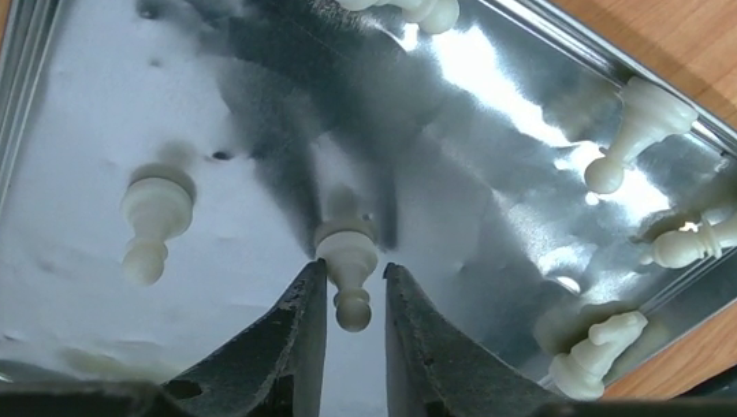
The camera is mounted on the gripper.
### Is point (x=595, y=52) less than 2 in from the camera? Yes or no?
no

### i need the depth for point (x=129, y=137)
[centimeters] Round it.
12

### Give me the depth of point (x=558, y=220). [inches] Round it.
6

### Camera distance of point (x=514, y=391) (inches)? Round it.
3

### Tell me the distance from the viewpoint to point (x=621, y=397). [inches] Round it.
9

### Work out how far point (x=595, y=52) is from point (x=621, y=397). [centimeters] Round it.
16

